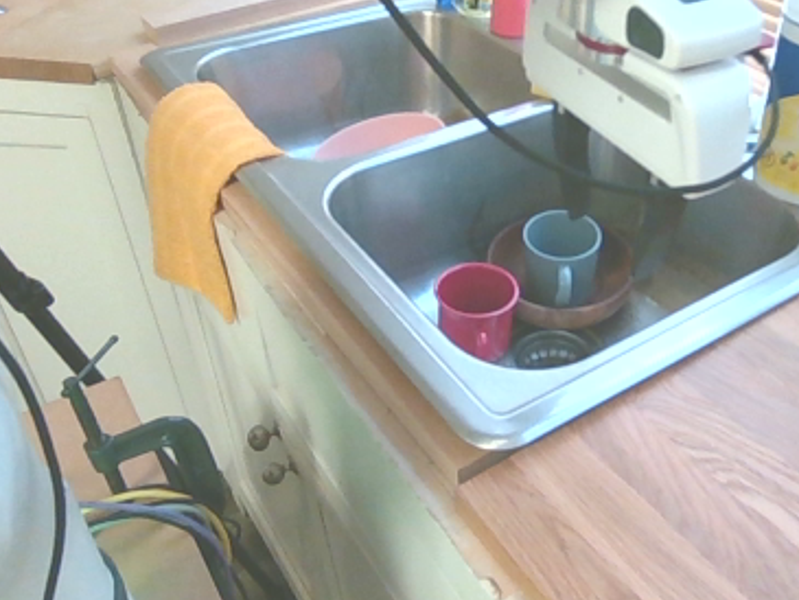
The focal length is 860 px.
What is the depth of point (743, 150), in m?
0.49
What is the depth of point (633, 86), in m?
0.52
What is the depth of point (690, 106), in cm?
46.4
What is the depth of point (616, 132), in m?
0.55
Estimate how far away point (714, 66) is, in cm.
46.8
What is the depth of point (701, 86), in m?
0.46
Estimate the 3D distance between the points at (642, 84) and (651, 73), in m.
0.03
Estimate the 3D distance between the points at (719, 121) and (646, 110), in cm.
5.2
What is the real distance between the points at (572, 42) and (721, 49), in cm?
13.2
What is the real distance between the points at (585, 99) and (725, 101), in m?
0.12
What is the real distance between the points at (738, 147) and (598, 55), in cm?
11.2
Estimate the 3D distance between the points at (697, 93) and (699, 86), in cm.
0.4
